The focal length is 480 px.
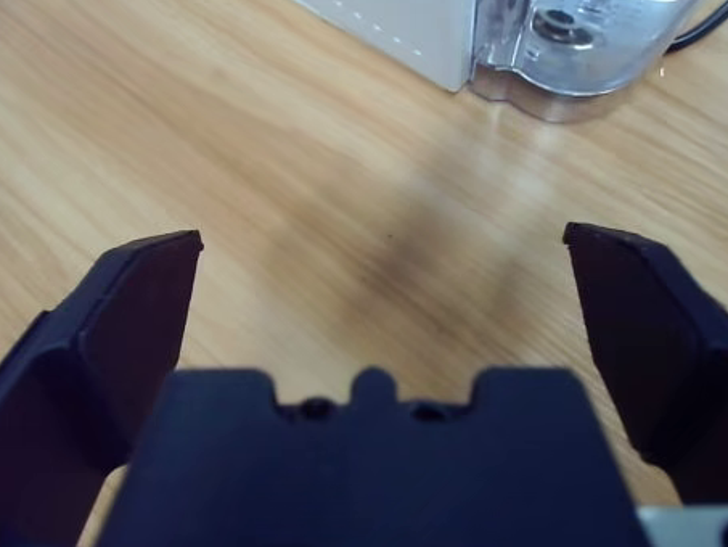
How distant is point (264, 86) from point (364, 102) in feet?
0.180

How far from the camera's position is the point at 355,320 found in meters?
0.219

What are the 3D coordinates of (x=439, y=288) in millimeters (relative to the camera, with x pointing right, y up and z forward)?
(34, -7, 216)

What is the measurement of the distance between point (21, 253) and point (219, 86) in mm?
138

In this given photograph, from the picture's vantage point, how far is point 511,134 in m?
0.222

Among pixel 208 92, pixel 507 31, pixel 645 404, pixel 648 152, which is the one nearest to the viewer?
pixel 645 404

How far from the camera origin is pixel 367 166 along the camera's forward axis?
23.1cm

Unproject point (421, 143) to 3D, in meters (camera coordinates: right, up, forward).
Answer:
(0.028, 0.063, 0.228)

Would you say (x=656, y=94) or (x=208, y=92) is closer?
(x=656, y=94)

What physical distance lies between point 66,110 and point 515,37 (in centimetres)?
24.1

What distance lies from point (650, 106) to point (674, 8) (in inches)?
2.81

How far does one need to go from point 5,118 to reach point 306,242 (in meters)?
0.198

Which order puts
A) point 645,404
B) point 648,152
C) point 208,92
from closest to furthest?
point 645,404, point 648,152, point 208,92

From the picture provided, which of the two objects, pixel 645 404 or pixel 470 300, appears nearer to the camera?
pixel 645 404

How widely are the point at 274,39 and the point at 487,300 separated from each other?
176 mm

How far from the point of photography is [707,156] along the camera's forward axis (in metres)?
0.205

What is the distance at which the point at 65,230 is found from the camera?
0.253m

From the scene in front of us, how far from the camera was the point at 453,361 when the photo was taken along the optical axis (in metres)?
0.209

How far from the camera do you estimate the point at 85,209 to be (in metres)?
0.253

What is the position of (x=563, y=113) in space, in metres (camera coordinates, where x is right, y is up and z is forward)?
(0.089, 0.072, 0.210)

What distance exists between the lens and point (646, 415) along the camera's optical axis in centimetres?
8.6

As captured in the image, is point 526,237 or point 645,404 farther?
point 526,237

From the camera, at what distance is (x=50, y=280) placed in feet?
0.817
